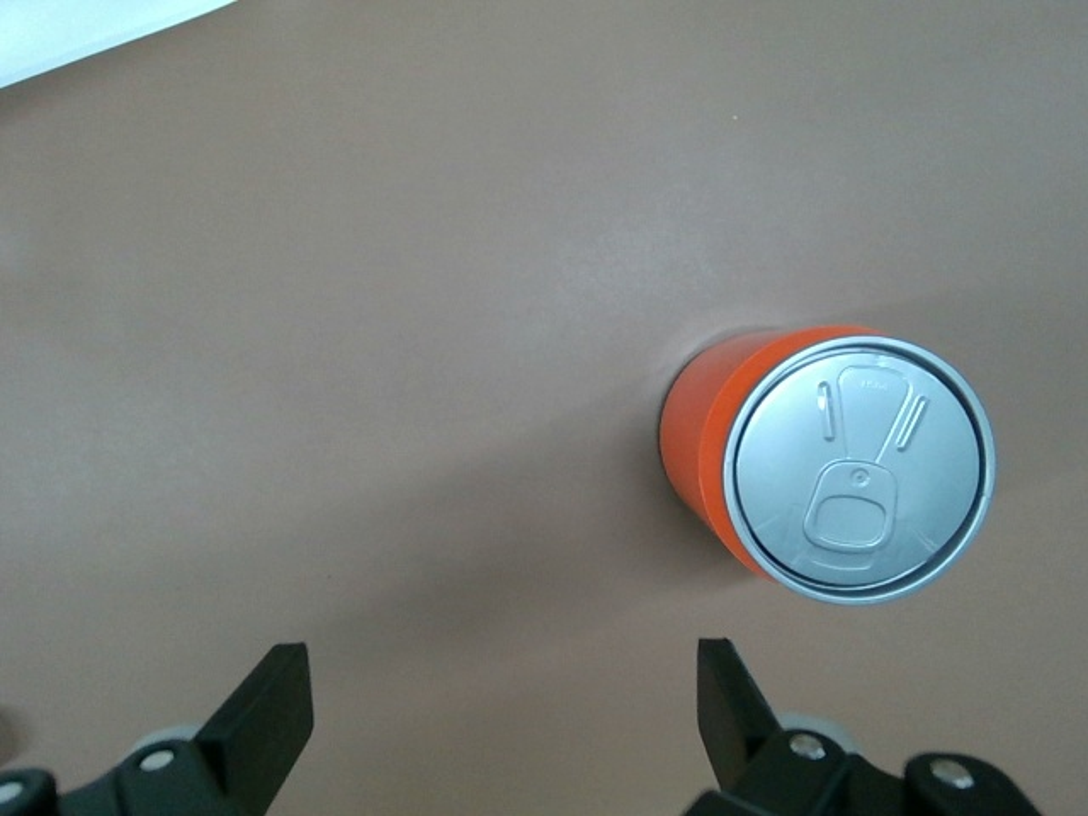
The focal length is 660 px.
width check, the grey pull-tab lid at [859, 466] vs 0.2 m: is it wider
No
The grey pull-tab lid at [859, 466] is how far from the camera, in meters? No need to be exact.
0.40 m
